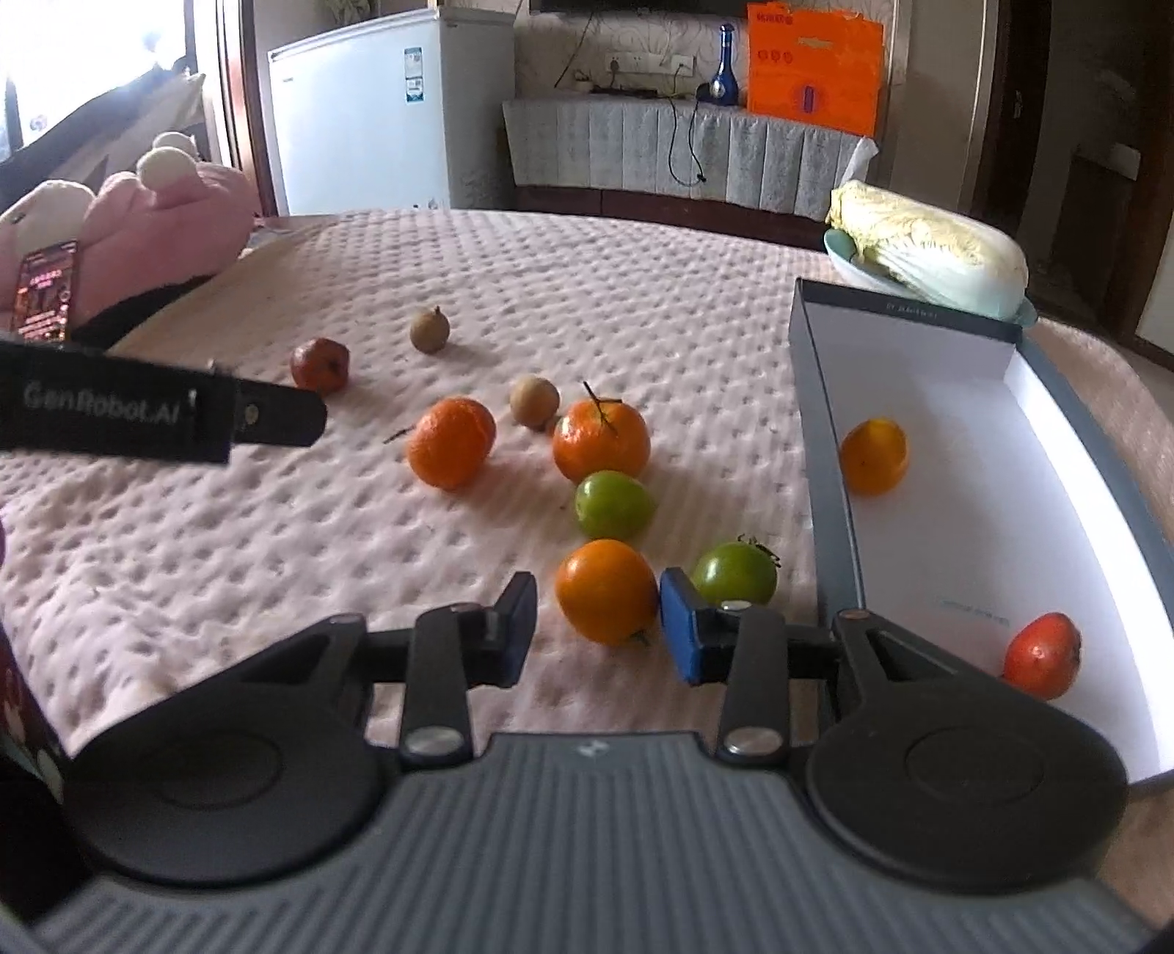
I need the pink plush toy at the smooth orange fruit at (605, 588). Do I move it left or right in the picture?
right

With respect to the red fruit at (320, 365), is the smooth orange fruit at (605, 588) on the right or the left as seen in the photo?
right

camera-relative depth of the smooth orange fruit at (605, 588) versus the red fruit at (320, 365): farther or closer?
closer

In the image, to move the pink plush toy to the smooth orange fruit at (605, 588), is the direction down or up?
down

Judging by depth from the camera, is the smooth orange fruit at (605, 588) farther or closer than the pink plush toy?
closer

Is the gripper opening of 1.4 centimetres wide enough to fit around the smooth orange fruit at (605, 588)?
No.

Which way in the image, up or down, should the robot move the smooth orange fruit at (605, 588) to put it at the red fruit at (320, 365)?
up

